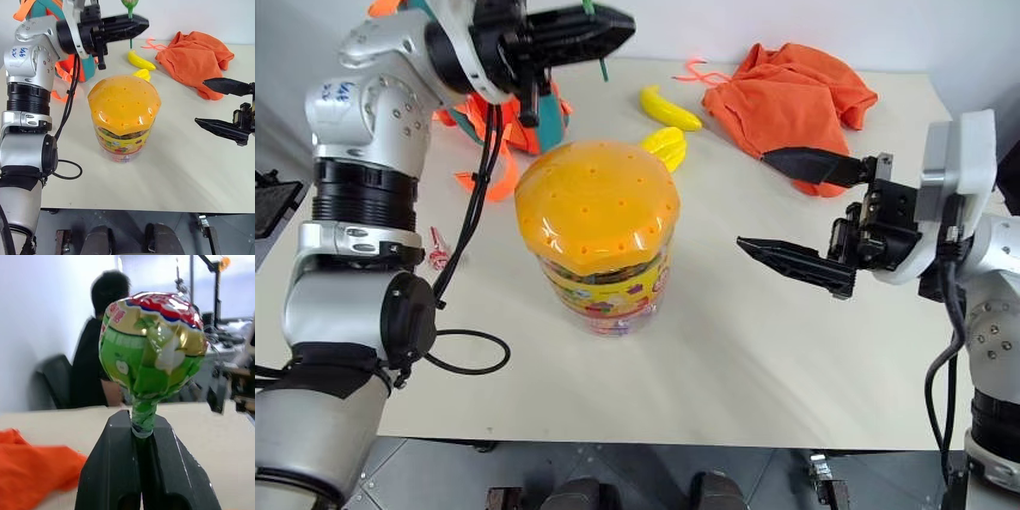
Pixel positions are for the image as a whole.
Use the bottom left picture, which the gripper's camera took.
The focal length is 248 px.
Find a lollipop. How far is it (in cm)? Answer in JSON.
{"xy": [153, 345], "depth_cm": 6.5}
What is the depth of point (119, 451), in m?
0.068
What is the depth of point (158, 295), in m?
0.076
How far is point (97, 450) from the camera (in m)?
0.071
